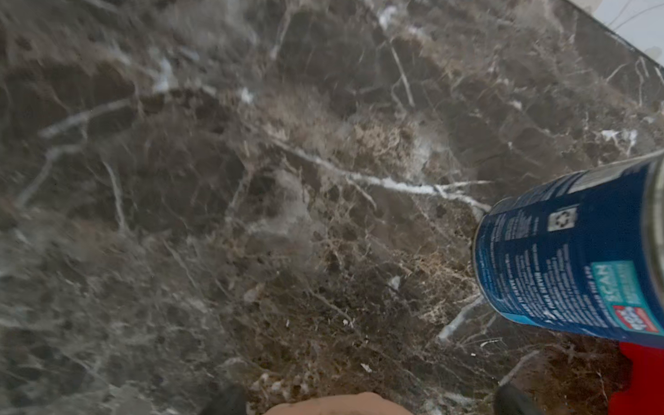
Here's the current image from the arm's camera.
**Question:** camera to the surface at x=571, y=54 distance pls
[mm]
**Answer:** 250 mm

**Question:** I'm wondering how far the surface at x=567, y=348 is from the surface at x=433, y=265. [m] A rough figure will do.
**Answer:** 0.12 m

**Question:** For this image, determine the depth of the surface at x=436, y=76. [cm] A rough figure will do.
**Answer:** 22 cm

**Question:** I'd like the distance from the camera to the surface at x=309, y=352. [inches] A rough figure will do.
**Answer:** 7 in

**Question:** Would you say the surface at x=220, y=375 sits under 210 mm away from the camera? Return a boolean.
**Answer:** true

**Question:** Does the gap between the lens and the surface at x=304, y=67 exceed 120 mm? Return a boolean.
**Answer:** true

